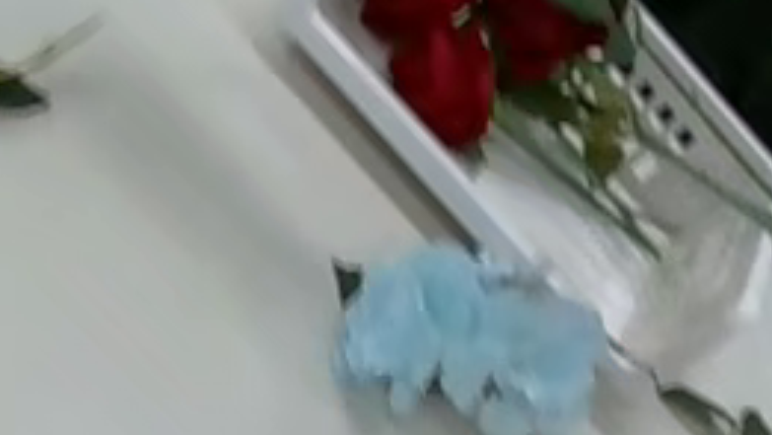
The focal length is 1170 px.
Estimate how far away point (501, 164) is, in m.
0.88
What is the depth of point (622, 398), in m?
0.82
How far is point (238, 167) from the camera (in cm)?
69.5
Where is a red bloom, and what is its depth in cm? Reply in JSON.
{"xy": [451, 81], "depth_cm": 77.6}
